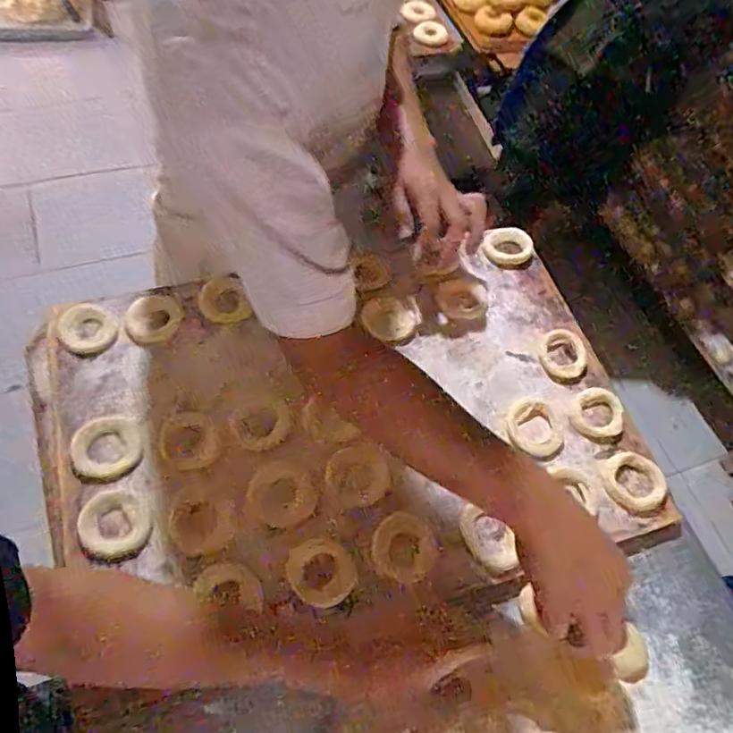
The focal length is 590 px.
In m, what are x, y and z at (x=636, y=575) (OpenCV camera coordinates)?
(0.288, 0.222, 0.630)

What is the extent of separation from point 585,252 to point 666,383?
46.4cm

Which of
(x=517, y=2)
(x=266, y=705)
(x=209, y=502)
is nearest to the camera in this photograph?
(x=266, y=705)

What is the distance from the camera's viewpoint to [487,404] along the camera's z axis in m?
0.685

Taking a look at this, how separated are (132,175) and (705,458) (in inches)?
80.49

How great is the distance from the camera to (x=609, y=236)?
5.424 feet

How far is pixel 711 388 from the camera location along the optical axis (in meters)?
1.701

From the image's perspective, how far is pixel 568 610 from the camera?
515 millimetres

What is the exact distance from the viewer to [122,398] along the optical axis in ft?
2.059

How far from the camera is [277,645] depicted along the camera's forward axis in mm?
530

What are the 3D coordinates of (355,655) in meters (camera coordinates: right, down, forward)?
(-0.010, 0.263, 0.538)

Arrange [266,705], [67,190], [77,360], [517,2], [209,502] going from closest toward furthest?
[266,705], [209,502], [77,360], [517,2], [67,190]

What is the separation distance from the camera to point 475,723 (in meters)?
0.525

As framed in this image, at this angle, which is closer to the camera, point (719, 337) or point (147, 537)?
point (147, 537)

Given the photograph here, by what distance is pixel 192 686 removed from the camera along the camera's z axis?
50.2 centimetres

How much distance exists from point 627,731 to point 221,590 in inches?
15.55

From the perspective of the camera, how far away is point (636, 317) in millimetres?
1747

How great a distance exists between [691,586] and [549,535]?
23.1 centimetres

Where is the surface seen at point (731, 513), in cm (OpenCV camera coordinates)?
(104.6, 42.1, 169.4)

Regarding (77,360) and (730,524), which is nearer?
(77,360)

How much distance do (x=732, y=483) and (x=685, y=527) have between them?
1253mm

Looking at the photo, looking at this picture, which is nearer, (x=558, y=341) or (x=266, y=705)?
(x=266, y=705)

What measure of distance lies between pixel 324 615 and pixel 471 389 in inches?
11.70
